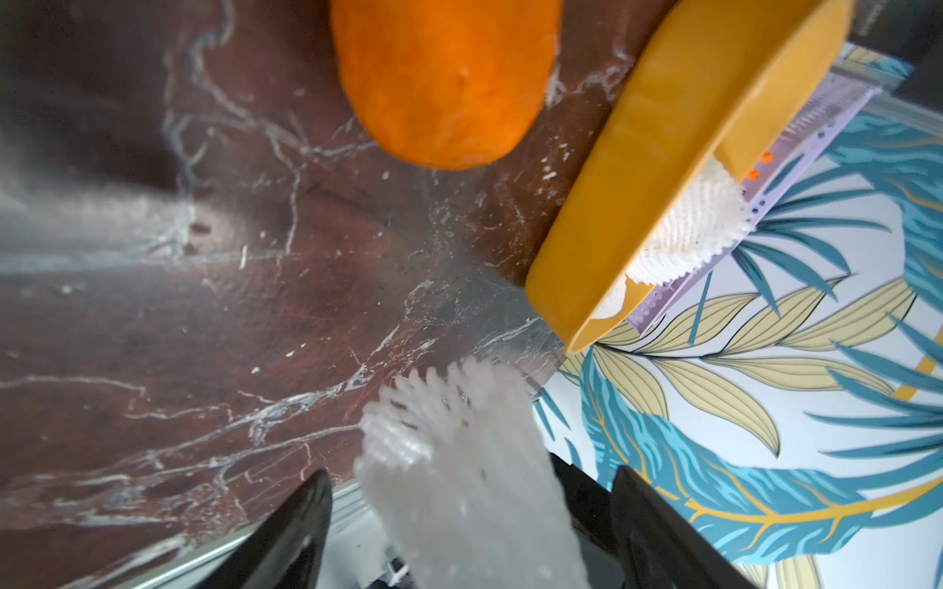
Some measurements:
The lateral offset of the yellow tray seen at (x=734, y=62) from the gripper fingertips is 12 cm to the right.
The z-distance from the camera to the yellow tray is 15 cm.
